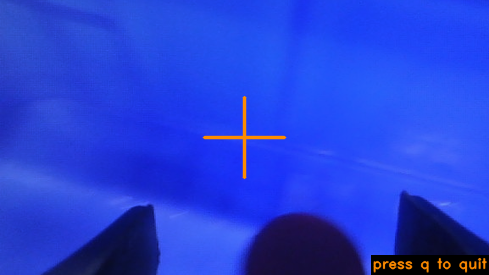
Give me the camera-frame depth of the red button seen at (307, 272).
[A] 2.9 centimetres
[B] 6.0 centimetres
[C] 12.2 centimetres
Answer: C
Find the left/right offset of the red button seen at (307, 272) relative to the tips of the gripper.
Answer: 0.8 centimetres right.
